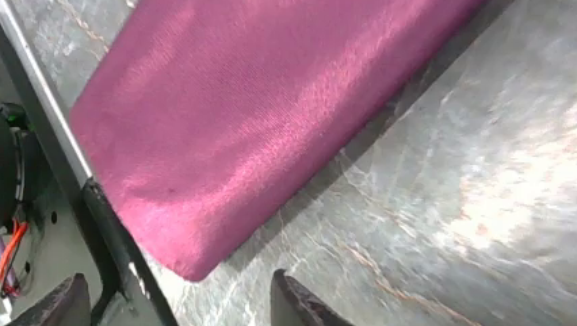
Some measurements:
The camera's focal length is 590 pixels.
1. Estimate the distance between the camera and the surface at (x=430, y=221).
~15.5 cm.
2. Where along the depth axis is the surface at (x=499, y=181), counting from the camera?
~14.5 cm.
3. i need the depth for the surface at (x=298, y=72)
~16.1 cm.
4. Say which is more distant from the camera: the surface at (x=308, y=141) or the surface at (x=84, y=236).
The surface at (x=84, y=236).
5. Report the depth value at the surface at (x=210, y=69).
~17.8 cm.
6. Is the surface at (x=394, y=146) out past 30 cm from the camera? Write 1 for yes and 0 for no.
0
